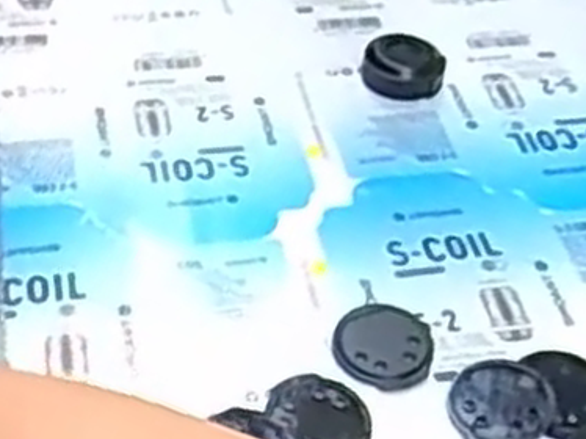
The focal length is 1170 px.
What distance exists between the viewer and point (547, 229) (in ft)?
1.300

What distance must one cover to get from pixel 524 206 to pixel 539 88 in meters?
0.067

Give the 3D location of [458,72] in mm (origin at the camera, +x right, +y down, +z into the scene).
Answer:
(65, -58, 459)

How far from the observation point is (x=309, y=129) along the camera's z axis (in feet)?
1.399

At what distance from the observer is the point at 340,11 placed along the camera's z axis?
483 mm

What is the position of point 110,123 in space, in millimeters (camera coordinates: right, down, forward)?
(-66, -35, 422)

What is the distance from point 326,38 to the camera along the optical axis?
0.464 m

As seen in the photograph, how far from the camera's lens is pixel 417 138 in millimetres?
430

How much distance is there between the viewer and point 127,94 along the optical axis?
43.1cm

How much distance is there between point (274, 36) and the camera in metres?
0.467

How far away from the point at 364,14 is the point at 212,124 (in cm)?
9.4

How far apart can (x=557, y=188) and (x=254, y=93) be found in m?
0.116

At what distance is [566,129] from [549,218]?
1.97 inches

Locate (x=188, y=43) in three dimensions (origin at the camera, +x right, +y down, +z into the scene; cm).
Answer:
(-4.1, -6.9, 45.7)

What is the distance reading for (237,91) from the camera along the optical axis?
0.437 metres

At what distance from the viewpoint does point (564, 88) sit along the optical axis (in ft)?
1.480

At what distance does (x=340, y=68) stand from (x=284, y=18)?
0.043 m

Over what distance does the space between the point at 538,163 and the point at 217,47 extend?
0.430 feet
